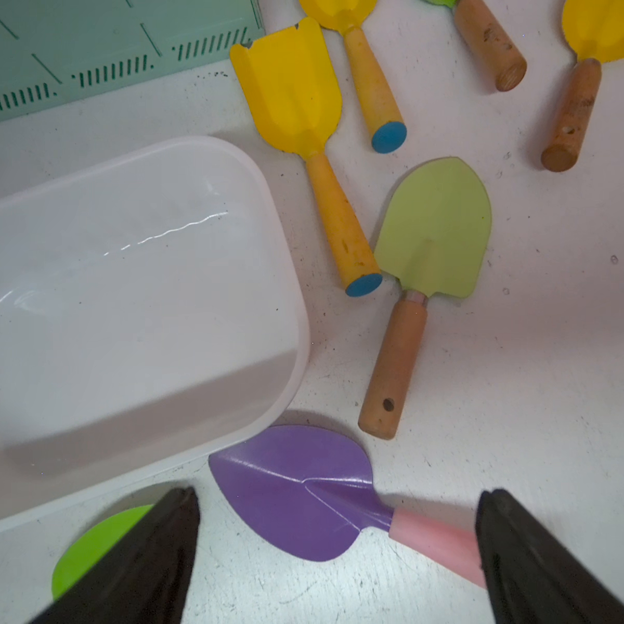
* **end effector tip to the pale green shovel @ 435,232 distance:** 20 centimeters
